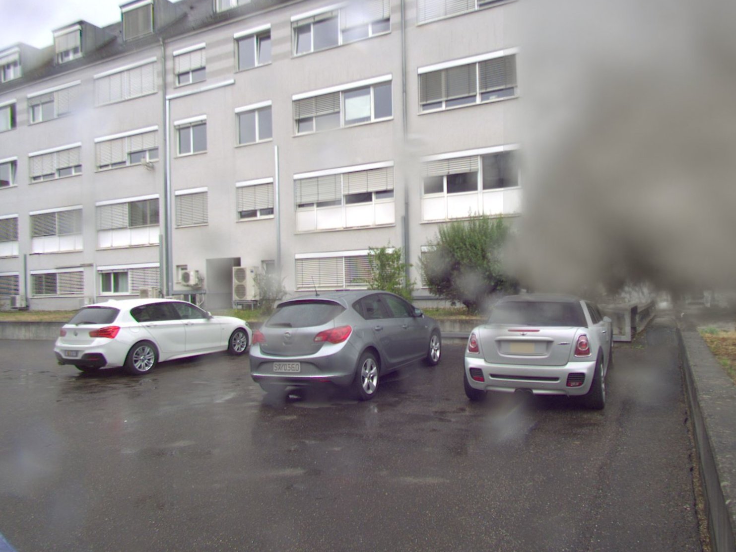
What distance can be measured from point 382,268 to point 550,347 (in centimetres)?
1009

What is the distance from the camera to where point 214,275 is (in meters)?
21.9

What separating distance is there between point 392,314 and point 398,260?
814cm

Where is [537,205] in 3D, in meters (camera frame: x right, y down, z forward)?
(5.41, -2.18, 15.78)

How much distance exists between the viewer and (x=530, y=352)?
583cm

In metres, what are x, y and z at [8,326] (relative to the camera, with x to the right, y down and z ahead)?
(-13.14, 1.81, 18.24)

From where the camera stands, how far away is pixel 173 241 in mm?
22210

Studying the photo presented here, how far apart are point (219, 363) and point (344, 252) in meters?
8.24

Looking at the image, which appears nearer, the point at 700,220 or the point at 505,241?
the point at 505,241

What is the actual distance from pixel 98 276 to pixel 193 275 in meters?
6.74

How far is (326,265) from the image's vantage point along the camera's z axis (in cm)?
1900

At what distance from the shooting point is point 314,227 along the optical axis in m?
19.3

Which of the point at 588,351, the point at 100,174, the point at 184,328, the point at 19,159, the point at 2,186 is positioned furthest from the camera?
the point at 2,186

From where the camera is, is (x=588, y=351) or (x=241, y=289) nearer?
(x=588, y=351)

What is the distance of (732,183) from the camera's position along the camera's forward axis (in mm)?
13452

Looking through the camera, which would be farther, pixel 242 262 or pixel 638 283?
pixel 242 262

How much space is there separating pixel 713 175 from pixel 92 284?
25695 mm

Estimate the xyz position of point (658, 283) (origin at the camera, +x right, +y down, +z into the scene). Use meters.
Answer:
(8.36, 0.22, 14.16)

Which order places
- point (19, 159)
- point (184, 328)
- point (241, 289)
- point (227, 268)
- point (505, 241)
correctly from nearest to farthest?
point (184, 328), point (505, 241), point (241, 289), point (227, 268), point (19, 159)

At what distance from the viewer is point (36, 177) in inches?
1048

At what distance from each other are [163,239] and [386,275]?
39.4ft

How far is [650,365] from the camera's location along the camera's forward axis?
755cm

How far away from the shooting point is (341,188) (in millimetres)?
18729
